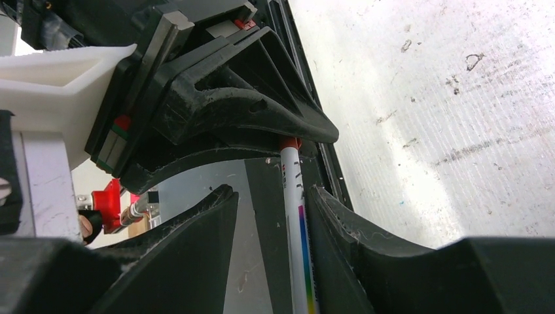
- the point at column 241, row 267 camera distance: 42.8 cm
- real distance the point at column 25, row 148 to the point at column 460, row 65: 27.1 cm
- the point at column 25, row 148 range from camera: 7.1 cm
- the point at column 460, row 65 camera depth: 22.5 cm
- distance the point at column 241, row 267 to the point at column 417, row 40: 37.0 cm
